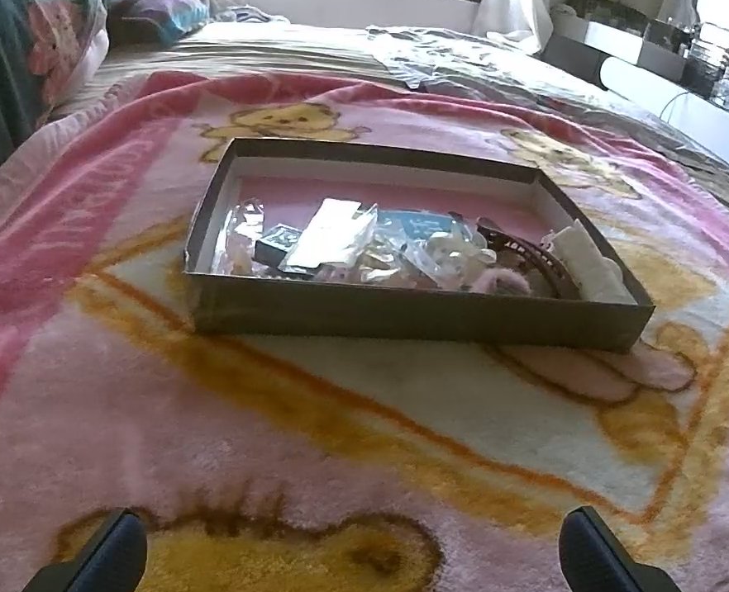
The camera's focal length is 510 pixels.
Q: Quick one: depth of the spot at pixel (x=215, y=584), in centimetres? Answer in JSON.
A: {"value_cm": 15.7}
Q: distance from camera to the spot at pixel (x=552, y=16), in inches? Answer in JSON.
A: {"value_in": 98.6}
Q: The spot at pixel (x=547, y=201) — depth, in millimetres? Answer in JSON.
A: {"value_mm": 465}
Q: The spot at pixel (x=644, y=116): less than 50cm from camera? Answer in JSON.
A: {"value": false}
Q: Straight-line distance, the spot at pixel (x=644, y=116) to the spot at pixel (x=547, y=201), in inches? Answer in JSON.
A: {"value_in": 37.5}
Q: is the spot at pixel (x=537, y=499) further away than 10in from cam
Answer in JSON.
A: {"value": false}
